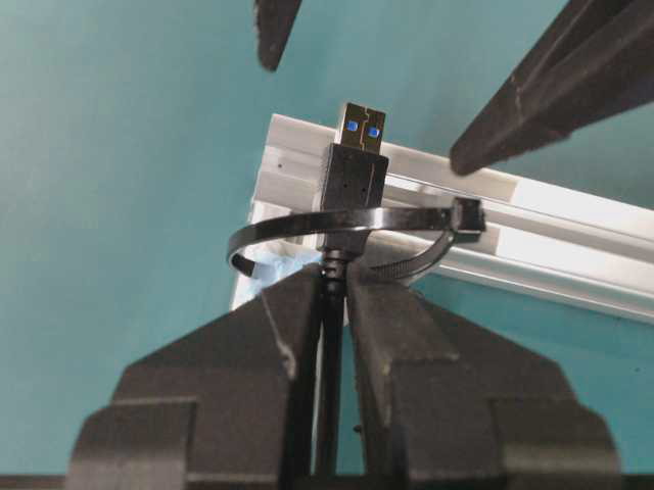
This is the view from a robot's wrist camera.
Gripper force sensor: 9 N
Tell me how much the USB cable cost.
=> I can't tell what the cable cost from a photo.
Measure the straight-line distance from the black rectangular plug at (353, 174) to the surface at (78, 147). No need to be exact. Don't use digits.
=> eleven centimetres
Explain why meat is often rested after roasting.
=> Resting lets the juices settle back through the meat, so less runs out when it is carved.
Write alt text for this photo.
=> A black gripper holds a black USB cable by a loop of zip tie, above a metal rail on a teal surface.
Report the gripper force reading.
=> 9 N
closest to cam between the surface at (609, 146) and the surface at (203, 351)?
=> the surface at (203, 351)
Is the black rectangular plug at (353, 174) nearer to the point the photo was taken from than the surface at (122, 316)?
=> yep
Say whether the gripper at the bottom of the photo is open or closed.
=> Closed around a cable
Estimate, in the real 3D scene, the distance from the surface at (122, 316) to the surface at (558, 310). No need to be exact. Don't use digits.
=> fourteen centimetres
